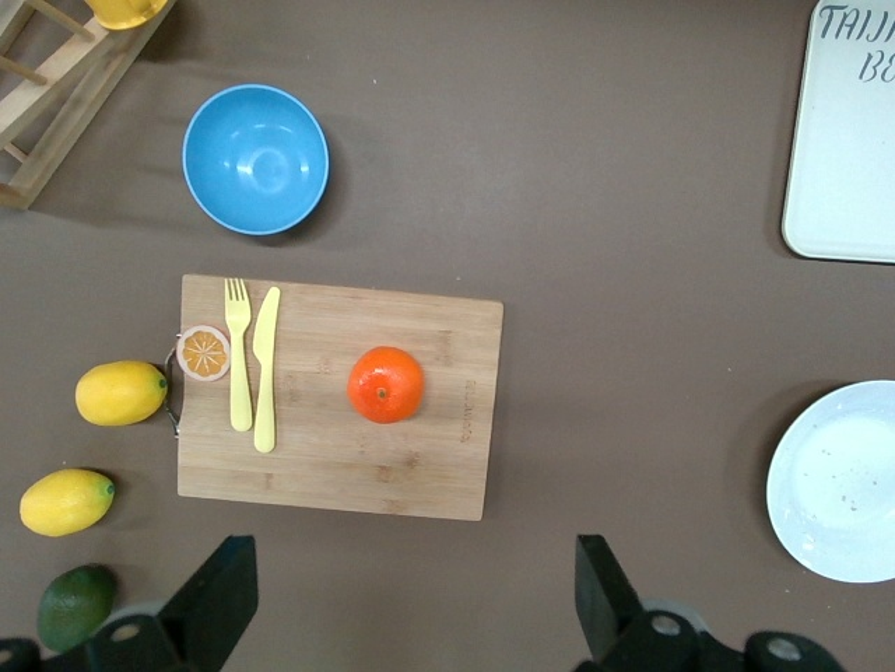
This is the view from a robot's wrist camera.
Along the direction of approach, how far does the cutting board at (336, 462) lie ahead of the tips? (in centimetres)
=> 40.4
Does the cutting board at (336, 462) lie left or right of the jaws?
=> left
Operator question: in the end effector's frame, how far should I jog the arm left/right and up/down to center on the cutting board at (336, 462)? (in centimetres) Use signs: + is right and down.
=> [-11.3, 10.2]
